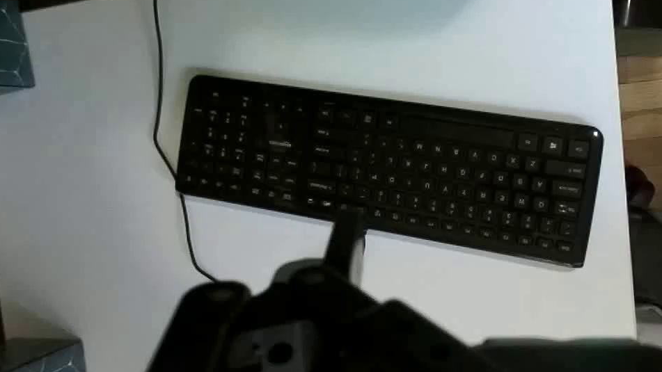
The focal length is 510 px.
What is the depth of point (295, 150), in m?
0.554
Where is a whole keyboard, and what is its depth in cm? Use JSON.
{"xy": [397, 165], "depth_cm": 52.9}
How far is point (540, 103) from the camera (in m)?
0.507
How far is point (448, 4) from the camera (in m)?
0.520
